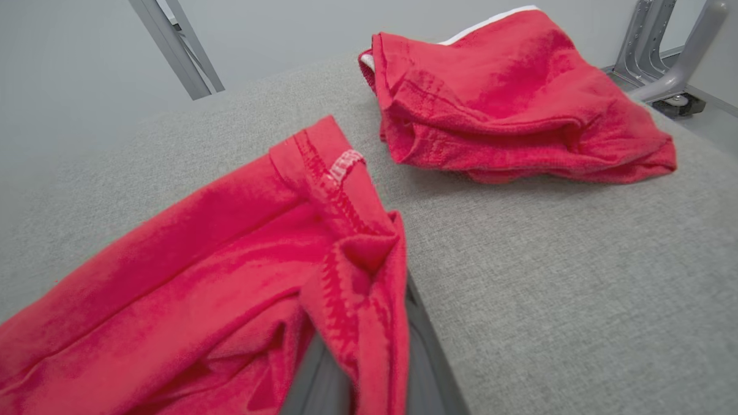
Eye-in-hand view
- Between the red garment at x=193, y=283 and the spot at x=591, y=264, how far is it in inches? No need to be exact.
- 7 inches.
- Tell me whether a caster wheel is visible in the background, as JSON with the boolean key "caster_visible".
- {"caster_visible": true}
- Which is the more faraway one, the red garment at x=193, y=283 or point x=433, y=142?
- Point x=433, y=142.
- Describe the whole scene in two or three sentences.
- A gripper at the bottom of the view is at a piece of red fabric with visible stitching, above a grey, textured surface. Another red cloth item with some white edging lies folded further back. Behind the surface are pale grey walls and metal frame parts, including one with a caster wheel at the right.
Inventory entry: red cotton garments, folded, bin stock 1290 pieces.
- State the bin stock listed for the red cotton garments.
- The listed bin stock is 1290 pieces.
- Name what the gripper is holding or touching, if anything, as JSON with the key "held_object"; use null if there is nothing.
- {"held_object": "red fabric"}
